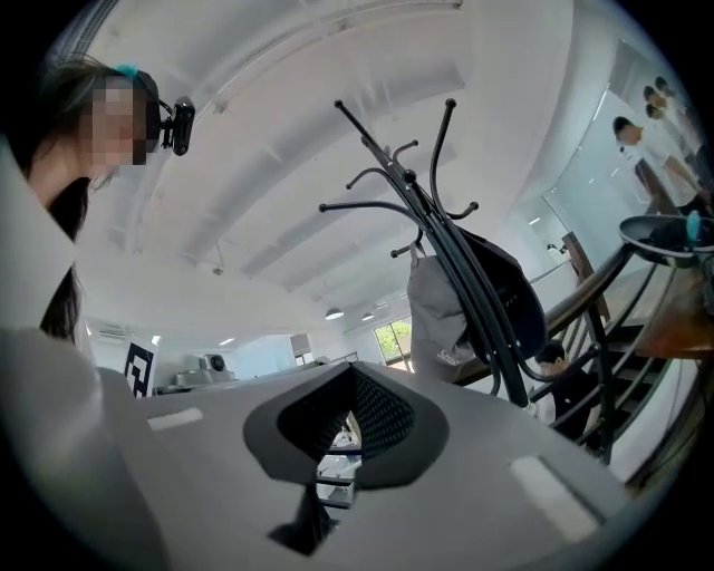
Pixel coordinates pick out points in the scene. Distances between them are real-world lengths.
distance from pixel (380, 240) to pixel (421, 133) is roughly 2.49 meters
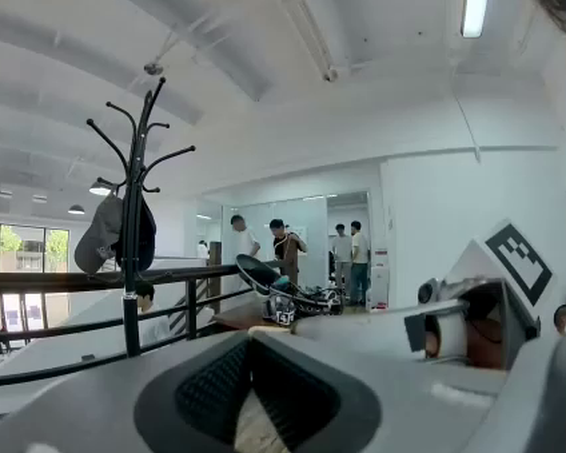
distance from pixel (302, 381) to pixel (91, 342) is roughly 2.73 meters
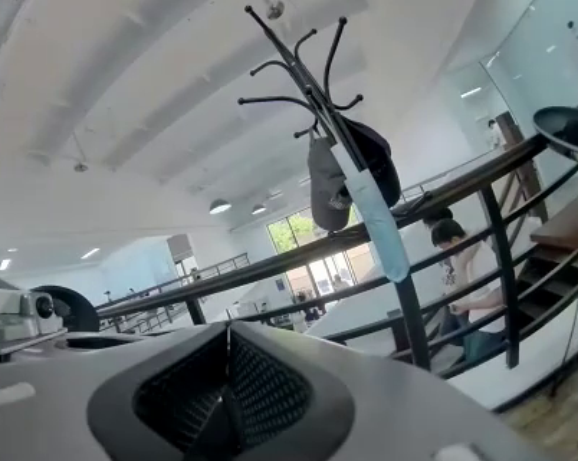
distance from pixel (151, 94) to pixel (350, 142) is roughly 3.11 meters
